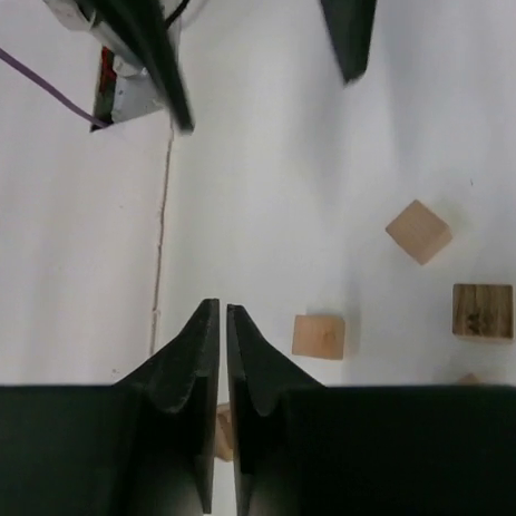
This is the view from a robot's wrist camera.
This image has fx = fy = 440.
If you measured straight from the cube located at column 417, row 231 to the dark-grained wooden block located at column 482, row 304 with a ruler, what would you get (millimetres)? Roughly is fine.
71 mm.

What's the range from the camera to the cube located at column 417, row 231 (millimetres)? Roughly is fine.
297 mm.

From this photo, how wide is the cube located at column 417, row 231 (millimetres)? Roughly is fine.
38 mm.

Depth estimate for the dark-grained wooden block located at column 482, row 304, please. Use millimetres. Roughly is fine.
242 mm.

